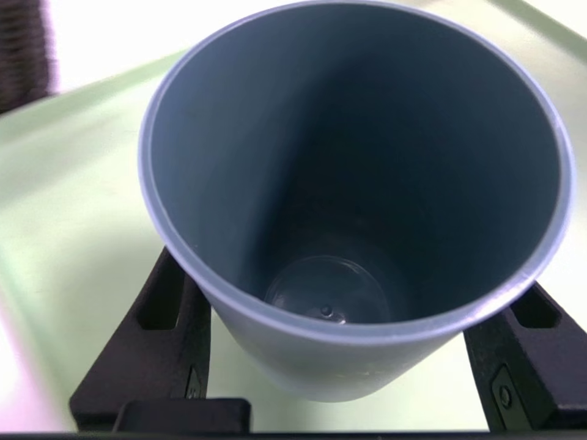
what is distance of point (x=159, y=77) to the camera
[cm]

In camera coordinates, point (x=159, y=77) has a depth of 23.3 centimetres.

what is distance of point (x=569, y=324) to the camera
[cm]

In camera coordinates, point (x=569, y=324) has a depth of 8.3 centimetres.

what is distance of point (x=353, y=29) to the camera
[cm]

In camera coordinates, point (x=353, y=29) has a depth of 9.4 centimetres.

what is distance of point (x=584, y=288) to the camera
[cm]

In camera coordinates, point (x=584, y=288) has a depth of 19.2 centimetres.

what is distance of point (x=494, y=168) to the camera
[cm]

In camera coordinates, point (x=494, y=168) has a depth of 9.0 centimetres.

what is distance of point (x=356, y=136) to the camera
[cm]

In camera coordinates, point (x=356, y=136) has a depth of 12.0 centimetres.

